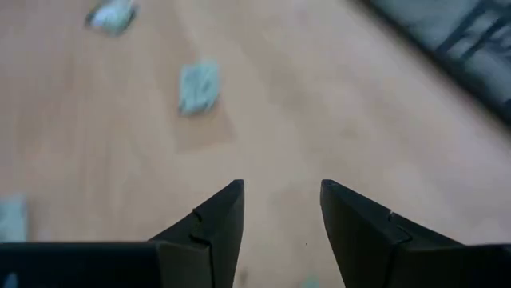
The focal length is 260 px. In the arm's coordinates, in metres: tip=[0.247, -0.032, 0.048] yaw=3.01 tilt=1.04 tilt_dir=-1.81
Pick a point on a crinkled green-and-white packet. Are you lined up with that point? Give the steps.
Crinkled green-and-white packet: at (198, 85)
Where the gripper would land, going straight down: (255, 241)
Offset right in the picture ≈ -0.052 m
Offset up in the picture ≈ 0.129 m
Picture right, in the arm's axes = (cos(yaw), sin(yaw)) = (cos(3.01), sin(3.01)) = (-0.991, 0.131)
Picture up, in the arm's axes = (-sin(yaw), cos(yaw)) = (-0.131, -0.991)
Move = offset right × picture right + offset up × picture up = -0.052 × (-0.991, 0.131) + 0.129 × (-0.131, -0.991) = (0.035, -0.135) m
New position = tip + move = (0.247, -0.032) + (0.035, -0.135) = (0.282, -0.167) m
Length of the move = √(0.035² + (-0.135)²) = 0.139 m
Lined up (within 0.02 m)? 0.139 ≥ 0.02, so no
